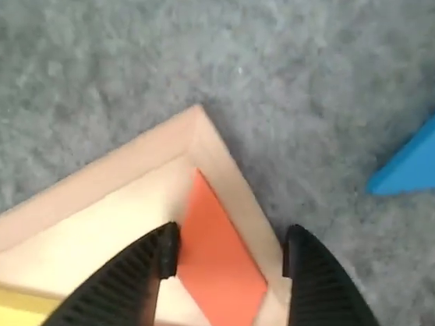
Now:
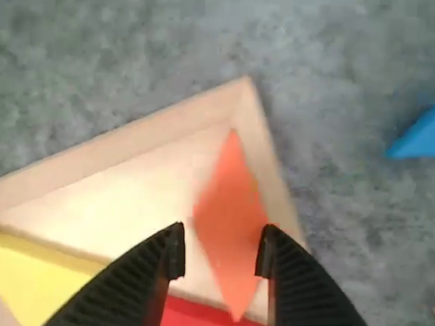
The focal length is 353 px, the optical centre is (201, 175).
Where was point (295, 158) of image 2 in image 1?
[269, 196]
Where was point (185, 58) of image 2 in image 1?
[142, 105]
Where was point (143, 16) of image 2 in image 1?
[94, 67]
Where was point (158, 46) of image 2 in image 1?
[113, 96]
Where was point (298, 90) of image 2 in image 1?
[264, 129]
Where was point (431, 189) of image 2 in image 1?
[418, 220]
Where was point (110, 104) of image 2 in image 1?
[70, 156]
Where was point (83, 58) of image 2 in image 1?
[37, 114]
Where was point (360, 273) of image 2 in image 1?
hidden
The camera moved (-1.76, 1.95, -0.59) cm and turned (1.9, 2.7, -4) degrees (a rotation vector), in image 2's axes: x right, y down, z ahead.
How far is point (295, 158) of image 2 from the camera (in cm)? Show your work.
Match in image 1: (269, 196)
Lens distortion: small
With the camera's turn undone = (269, 196) rotated by (-1.9, -2.7, 4) degrees = (250, 212)
Parallax in y = 212 − 158 = 54 px
Pixels from centre = 212 − 175 = 37 px
Depth = (focal length × move down − pixels from centre × move ahead) / parallax = (353 × 1.95 − 37 × (-0.59)) / 54 = (688.35 − (-21.83)) / 54 = 710.18 / 54 = 13.2 cm
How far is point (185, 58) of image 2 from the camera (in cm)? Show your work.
Match in image 1: (142, 105)
Lens distortion: small
With the camera's turn undone = (142, 105) rotated by (-1.9, -2.7, 4) degrees = (130, 112)
Parallax in x = 130 − 185 = -55 px
Pixels from centre = 130 − 201 = -71 px
Depth = (focal length × move right − pixels from centre × move ahead) / parallax = (353 × (-1.76) − (-71) × (-0.59)) / (-55) = (-621.28 − 41.89) / (-55) = -663.17 / (-55) = 12.1 cm
